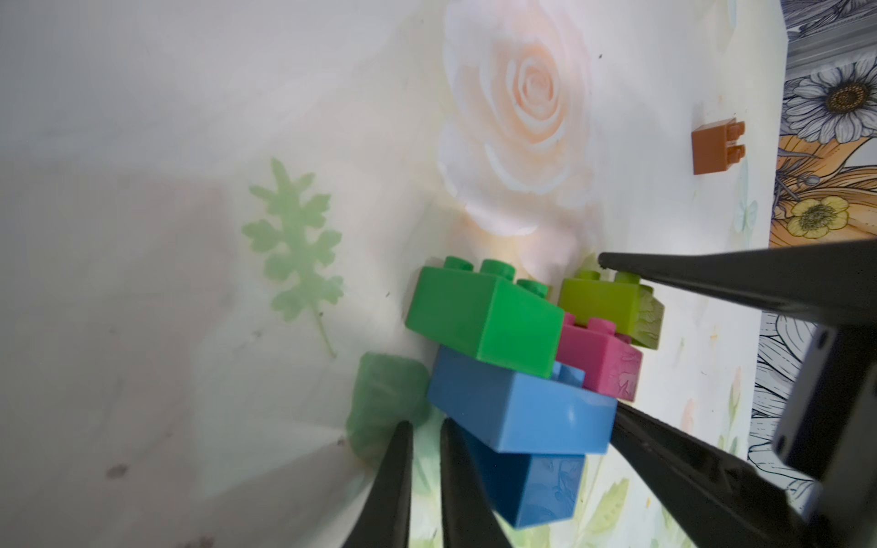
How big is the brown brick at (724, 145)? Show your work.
Real size ~ 4.1 cm
Endpoints: (692, 148), (743, 144)
Size in the image = sqrt((743 - 692)**2 + (148 - 144)**2) = 51 px
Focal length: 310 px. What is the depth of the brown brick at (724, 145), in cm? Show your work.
Depth = focal length * real size / size in the image = 310 * 4.1 / 51 = 24.9 cm
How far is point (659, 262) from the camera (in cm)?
12.5
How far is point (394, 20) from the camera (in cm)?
9.0
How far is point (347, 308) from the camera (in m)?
0.086
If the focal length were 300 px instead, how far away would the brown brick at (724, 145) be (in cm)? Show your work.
Depth = focal length * real size / size in the image = 300 * 4.1 / 51 = 24.1 cm
